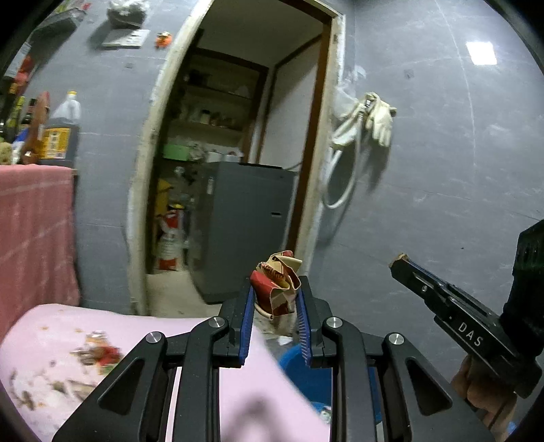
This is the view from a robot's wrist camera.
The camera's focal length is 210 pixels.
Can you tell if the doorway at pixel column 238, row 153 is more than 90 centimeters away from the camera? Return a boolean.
True

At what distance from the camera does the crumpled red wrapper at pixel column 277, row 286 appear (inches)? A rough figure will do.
4 inches

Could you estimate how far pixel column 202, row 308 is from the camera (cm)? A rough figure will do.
114 centimeters

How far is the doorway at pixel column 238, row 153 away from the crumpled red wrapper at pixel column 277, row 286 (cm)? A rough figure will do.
201 centimeters

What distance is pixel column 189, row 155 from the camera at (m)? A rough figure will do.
1.62 meters

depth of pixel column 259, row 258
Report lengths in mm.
1282 millimeters

